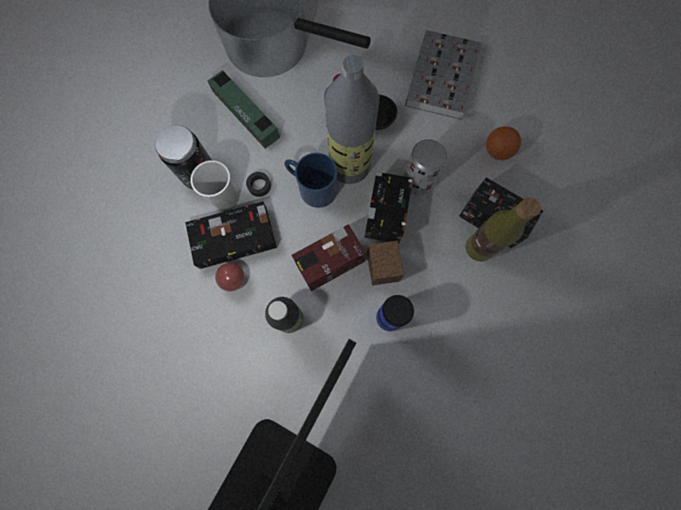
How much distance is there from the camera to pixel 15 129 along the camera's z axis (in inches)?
35.31

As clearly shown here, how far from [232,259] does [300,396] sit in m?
0.303

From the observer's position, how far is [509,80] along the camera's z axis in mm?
918

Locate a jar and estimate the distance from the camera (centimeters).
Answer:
(180,151), 73.2 centimeters

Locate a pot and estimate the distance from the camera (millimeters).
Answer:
(266, 24), 958 millimeters

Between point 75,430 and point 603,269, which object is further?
point 603,269

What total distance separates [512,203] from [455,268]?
0.164 metres

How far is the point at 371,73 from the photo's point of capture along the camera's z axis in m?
0.926

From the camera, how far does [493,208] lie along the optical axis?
76.0 cm

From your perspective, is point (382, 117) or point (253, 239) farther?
point (382, 117)

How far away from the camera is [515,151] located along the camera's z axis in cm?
82.2

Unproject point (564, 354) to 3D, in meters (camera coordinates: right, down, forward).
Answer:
(0.432, 0.191, 0.766)

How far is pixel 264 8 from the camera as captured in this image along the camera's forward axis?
96.7 centimetres

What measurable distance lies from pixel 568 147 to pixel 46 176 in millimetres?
1144

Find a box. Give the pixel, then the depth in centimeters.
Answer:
(329,257), 73.6 centimeters

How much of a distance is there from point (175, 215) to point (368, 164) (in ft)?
1.374

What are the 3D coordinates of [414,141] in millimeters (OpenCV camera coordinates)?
(163, -252, 881)

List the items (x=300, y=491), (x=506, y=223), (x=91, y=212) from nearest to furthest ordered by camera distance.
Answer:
(x=506, y=223) < (x=300, y=491) < (x=91, y=212)

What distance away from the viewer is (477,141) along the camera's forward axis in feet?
2.886

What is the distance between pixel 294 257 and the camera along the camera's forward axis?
2.415ft
